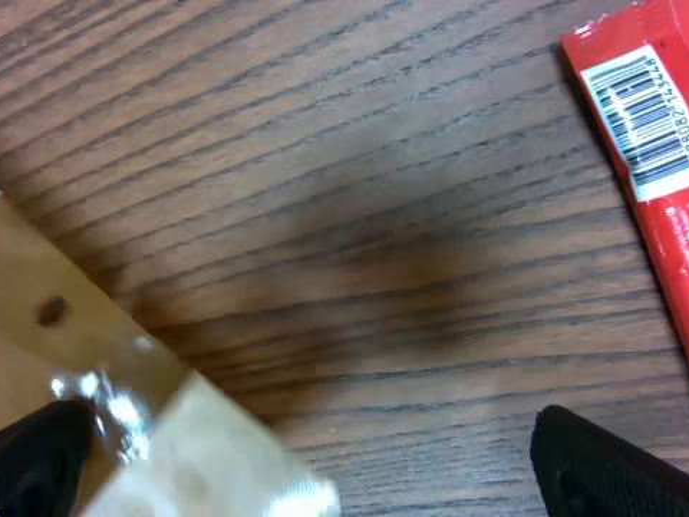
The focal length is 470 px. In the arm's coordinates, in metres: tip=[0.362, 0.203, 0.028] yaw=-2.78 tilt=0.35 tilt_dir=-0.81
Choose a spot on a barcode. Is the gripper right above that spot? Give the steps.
Barcode: at (679, 183)
Going straight down, the gripper lands at: (329, 369)
Gap right in the image ≈ 0.078 m
Gap up in the image ≈ 0.052 m
Image right, in the arm's axes = (cos(yaw), sin(yaw)) = (cos(-2.78), sin(-2.78)) = (-0.935, -0.354)
Image up, in the arm's axes = (-sin(yaw), cos(yaw)) = (0.354, -0.935)
Move = gap right · image right + gap up · image up = 0.078 · (-0.935, -0.354) + 0.052 · (0.354, -0.935) = (-0.055, -0.076) m
Target = tip + move = (0.362, 0.203) + (-0.055, -0.076) = (0.307, 0.127) m
Length of the move = √((-0.055)² + (-0.076)²) = 0.094 m
Lined up (within 0.02 m)? 0.094 ≥ 0.02, so no
